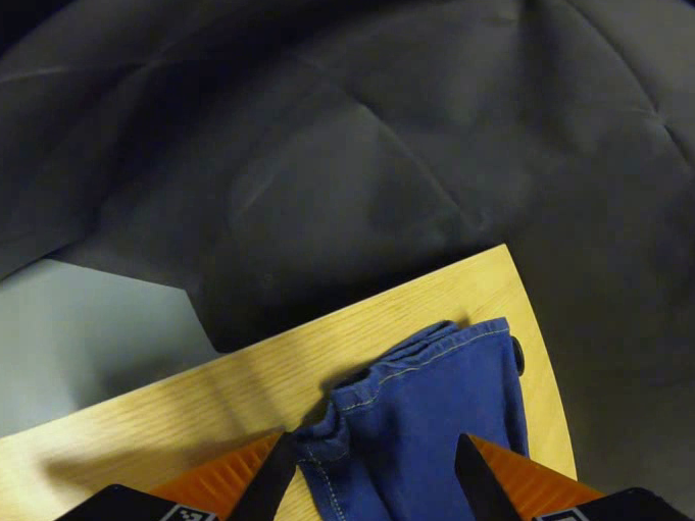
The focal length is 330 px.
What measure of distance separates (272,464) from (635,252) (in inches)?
9.43

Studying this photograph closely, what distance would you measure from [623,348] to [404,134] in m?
0.245

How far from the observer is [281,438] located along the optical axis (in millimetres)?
115

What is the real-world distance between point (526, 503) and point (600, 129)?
0.741ft

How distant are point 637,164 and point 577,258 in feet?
0.286

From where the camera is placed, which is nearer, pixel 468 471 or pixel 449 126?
pixel 468 471

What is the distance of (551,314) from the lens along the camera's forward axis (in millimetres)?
202

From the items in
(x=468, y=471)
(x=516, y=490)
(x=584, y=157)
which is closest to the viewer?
(x=516, y=490)

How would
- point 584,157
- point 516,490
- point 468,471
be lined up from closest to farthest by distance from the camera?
1. point 516,490
2. point 468,471
3. point 584,157

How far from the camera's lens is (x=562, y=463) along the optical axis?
0.180m

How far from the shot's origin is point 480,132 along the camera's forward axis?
20.2cm

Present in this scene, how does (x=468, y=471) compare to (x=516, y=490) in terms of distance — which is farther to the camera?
(x=468, y=471)

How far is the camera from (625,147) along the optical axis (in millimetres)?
136

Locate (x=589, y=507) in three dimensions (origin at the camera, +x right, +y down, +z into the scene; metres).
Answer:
(0.066, 0.074, 0.044)

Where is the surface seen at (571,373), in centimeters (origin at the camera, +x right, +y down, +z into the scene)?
(17.2, 9.4, 19.4)

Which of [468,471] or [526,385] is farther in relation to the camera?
[526,385]

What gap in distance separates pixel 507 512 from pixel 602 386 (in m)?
0.183

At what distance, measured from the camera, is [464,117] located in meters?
0.205

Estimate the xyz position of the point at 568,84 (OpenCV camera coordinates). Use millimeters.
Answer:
(135, -138, 145)

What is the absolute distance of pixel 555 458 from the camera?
0.177 meters

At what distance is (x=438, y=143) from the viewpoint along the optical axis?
226mm

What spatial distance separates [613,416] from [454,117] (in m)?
0.289

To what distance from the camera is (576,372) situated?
190 mm
